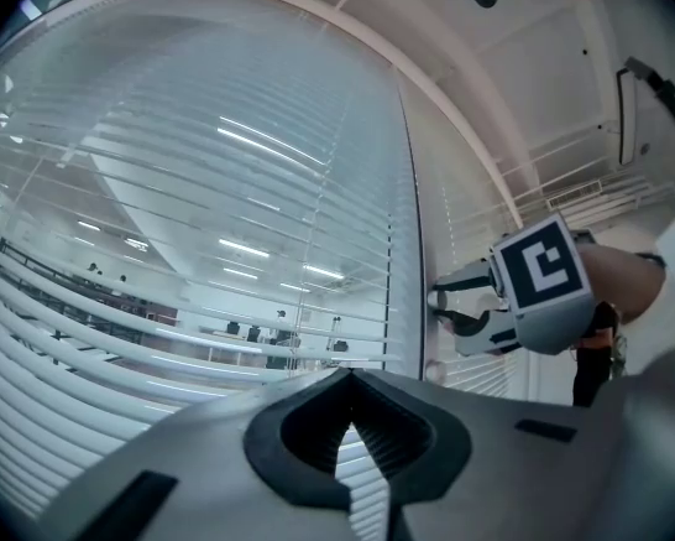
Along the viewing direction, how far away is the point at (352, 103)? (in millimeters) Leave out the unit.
319
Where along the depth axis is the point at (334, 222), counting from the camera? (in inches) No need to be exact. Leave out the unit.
9
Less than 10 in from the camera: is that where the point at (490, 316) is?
Yes.
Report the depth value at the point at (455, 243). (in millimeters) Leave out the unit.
400
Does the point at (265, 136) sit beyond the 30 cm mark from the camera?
No.
